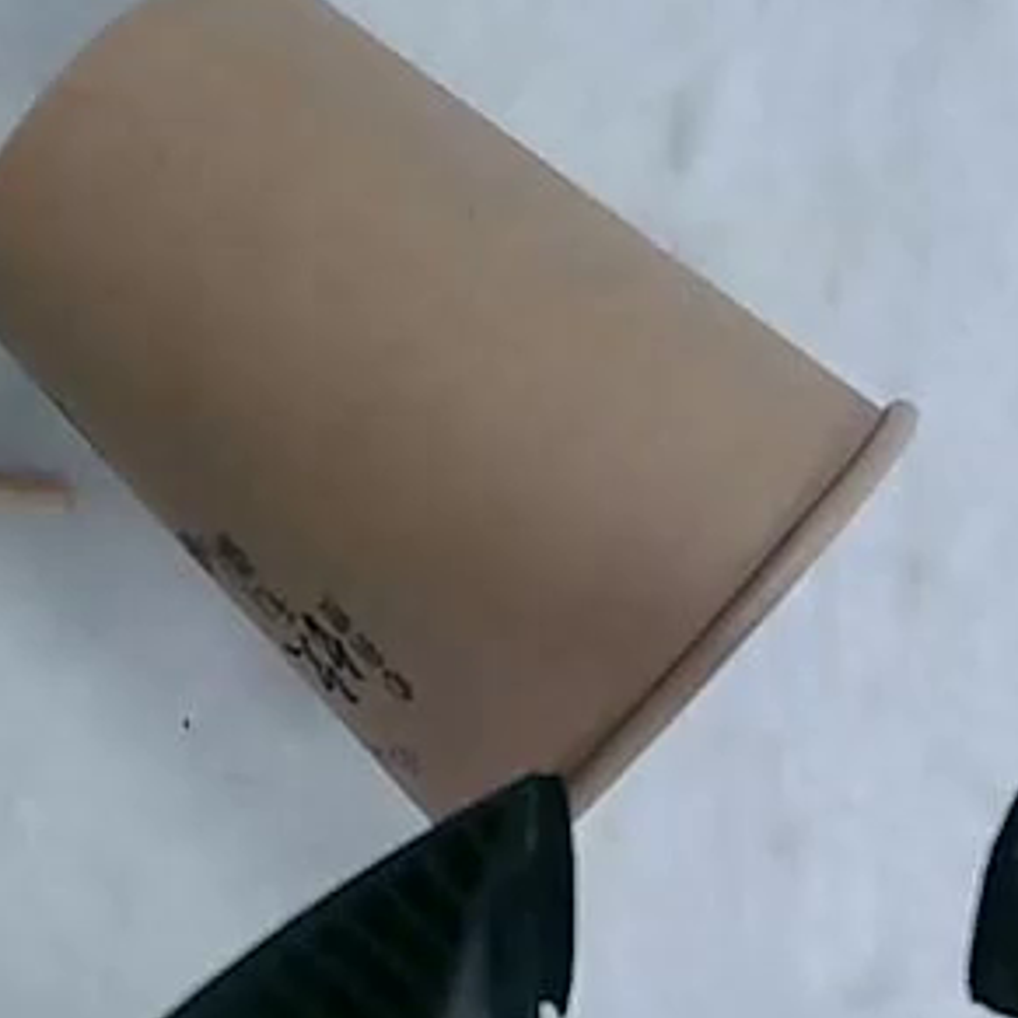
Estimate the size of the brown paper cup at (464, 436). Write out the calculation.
Actual span: about 8.6 cm
Opposite edges: (52, 87), (725, 657)
Span in the image = sqrt((725 - 52)^2 + (657 - 87)^2) = 882 px
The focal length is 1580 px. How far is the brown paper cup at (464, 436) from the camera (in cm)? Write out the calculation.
Distance = focal length * actual span / span in the image = 1580 * 8.6 / 882 = 15.4 cm
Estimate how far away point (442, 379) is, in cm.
14.7
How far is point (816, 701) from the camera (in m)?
0.224
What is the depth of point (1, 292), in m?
0.165
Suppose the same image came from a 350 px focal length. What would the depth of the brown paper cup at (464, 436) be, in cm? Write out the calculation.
Distance = focal length * actual span / span in the image = 350 * 8.6 / 882 = 3.4 cm
